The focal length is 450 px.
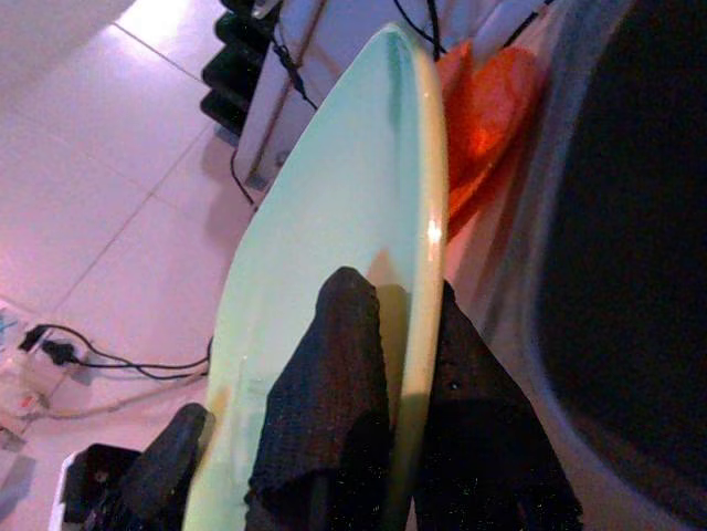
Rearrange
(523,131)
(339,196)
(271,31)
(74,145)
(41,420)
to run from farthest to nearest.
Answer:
(74,145), (41,420), (271,31), (523,131), (339,196)

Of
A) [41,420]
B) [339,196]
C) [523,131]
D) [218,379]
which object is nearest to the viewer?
[339,196]

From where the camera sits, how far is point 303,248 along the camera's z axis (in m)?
0.20

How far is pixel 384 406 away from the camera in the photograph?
6.3cm

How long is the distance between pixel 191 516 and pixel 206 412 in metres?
0.05

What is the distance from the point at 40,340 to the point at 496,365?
828 mm

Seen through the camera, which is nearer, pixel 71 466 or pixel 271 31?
pixel 71 466

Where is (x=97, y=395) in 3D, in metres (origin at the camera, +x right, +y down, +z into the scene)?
(-0.409, 0.220, 0.713)

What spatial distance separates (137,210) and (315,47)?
0.47 meters

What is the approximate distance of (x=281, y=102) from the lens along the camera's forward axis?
2.165ft

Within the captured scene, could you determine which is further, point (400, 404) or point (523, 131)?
point (523, 131)

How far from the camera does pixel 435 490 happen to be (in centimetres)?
6.3

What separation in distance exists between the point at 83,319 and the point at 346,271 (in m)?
0.79

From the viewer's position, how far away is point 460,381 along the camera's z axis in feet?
0.21

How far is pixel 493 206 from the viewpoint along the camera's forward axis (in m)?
0.28

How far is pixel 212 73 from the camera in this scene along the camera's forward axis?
0.74 m

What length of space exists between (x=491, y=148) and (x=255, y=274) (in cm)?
19.2

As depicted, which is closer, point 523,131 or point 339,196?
point 339,196

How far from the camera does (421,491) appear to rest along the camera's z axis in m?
0.07

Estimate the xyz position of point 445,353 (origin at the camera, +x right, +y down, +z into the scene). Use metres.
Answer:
(0.014, 0.014, 0.067)

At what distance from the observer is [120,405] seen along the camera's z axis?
2.356 ft

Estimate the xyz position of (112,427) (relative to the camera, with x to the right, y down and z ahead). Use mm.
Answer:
(-382, 269, 706)
